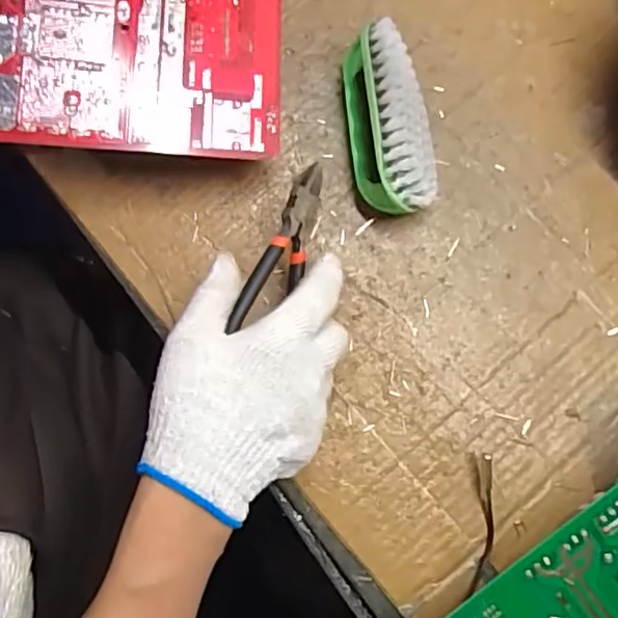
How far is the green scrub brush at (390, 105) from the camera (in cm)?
39.6
